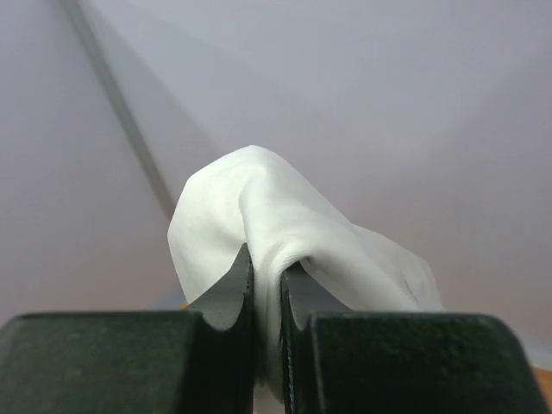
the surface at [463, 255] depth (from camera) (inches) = 25
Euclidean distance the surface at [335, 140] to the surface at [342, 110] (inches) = 2
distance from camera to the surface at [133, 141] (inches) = 37
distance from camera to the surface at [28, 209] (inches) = 29
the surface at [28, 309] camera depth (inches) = 29
